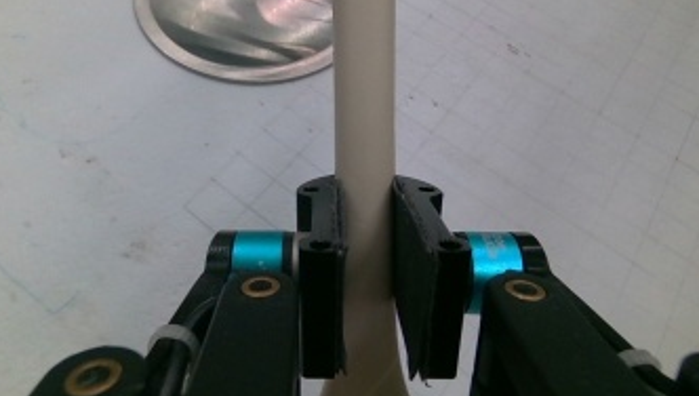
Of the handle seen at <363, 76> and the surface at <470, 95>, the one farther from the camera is the surface at <470, 95>.
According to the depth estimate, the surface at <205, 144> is 230 mm from the camera.
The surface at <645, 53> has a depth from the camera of 310 mm.
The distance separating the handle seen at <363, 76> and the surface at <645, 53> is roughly 303 mm.
